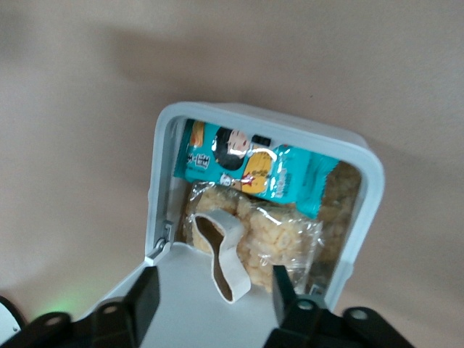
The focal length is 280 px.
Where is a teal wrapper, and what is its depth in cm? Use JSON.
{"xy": [279, 173], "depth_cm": 18.7}
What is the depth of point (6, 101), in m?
0.435
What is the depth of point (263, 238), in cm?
20.6
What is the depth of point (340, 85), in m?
0.255
